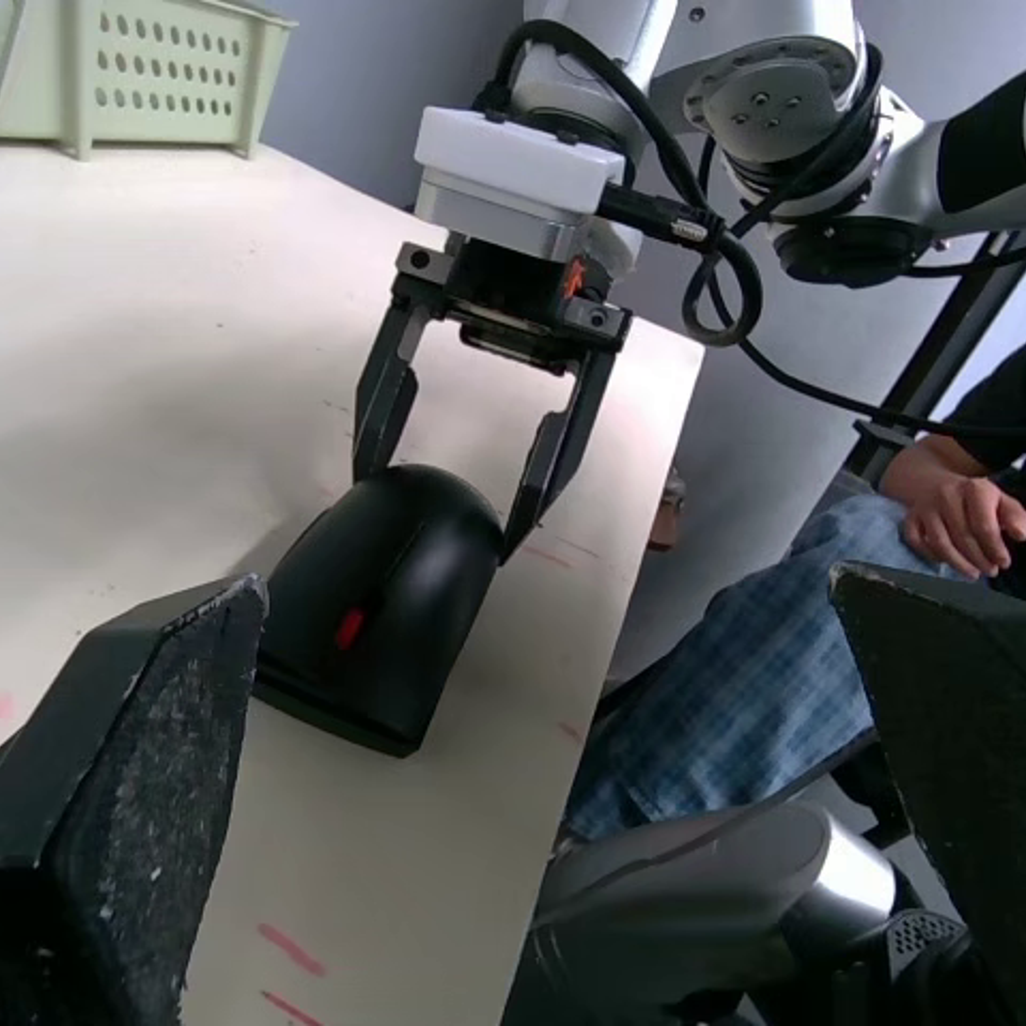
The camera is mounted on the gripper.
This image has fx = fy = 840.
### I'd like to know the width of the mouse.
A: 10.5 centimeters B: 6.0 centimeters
B

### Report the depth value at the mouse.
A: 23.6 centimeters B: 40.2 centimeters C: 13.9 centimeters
A

